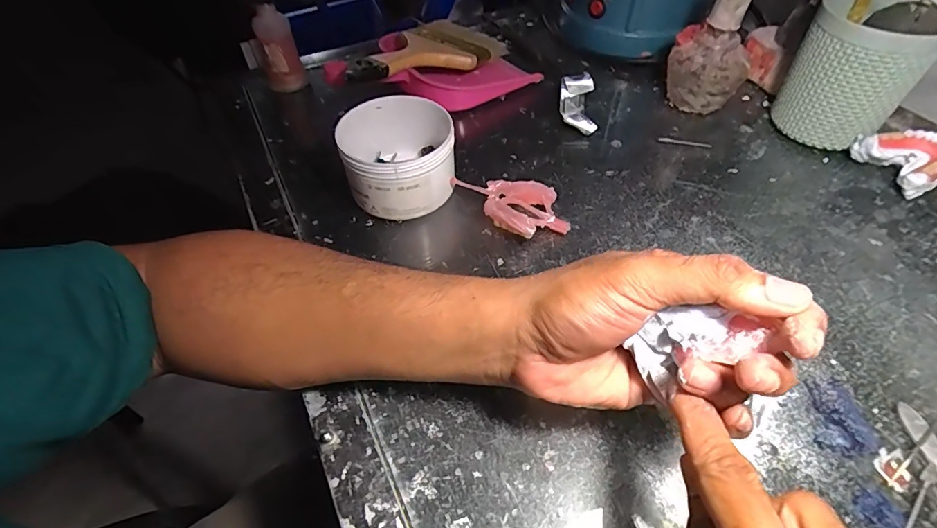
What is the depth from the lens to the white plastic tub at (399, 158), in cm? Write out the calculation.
Edge pixels: (395, 95), (395, 221)
Actual size parallel to the image plane: about 10.5 cm
Size in the image = 221 - 95 = 126 px
Focal length: about 460 px
Depth = focal length * actual size / size in the image = 460 * 10.5 / 126 = 38.3 cm
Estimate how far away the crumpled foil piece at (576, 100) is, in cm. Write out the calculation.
Edge pixels: (583, 72), (587, 136)
Actual size parallel to the image plane: about 6.4 cm
Size in the image = sqrt((587 - 583)^2 + (136 - 72)^2) = 64 px
Depth = focal length * actual size / size in the image = 460 * 6.4 / 64 = 46.0 cm
